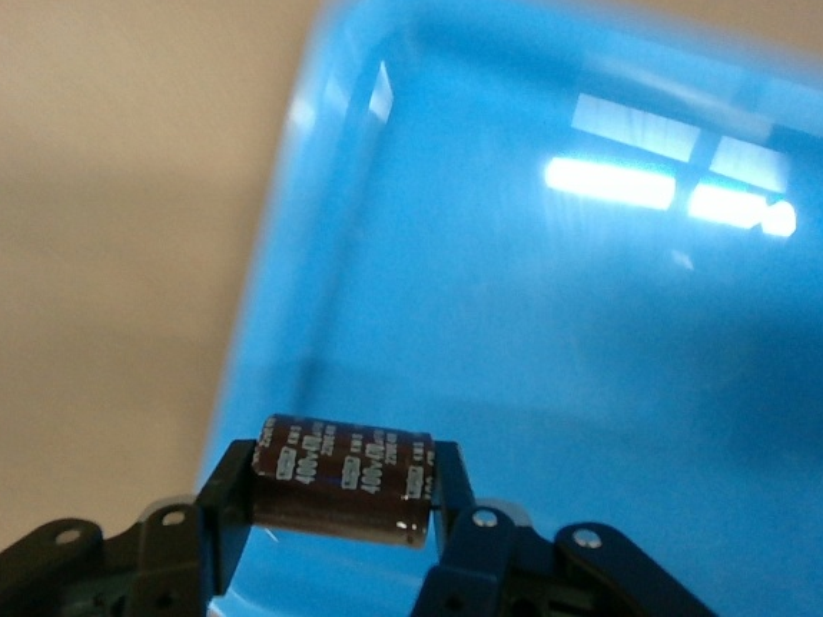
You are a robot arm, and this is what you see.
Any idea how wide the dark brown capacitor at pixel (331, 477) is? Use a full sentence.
The real-world width of the dark brown capacitor at pixel (331, 477) is close to 2.7 cm.

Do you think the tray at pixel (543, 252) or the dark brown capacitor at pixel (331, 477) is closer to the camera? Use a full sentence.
In the depth comparison of the tray at pixel (543, 252) and the dark brown capacitor at pixel (331, 477), the closer one is the dark brown capacitor.

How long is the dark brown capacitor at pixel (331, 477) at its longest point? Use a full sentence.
The actual length of the dark brown capacitor at pixel (331, 477) is close to 4.4 cm.

